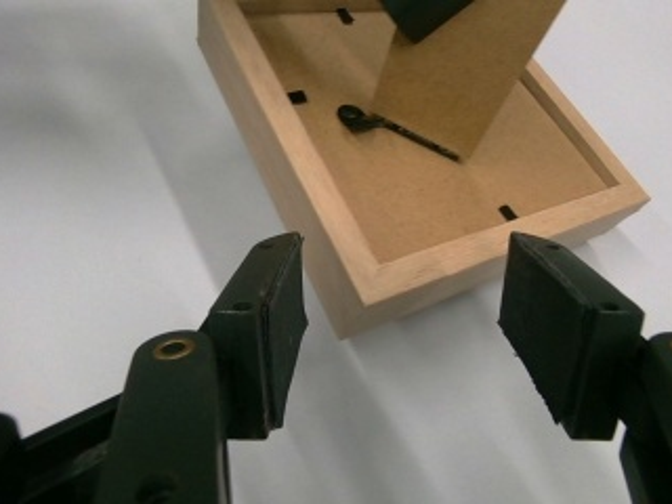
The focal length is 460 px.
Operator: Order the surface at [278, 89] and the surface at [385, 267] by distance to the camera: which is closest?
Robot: The surface at [385, 267].
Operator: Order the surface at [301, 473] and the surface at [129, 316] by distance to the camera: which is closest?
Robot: The surface at [301, 473].
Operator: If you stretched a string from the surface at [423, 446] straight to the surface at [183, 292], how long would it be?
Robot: About 92 mm.
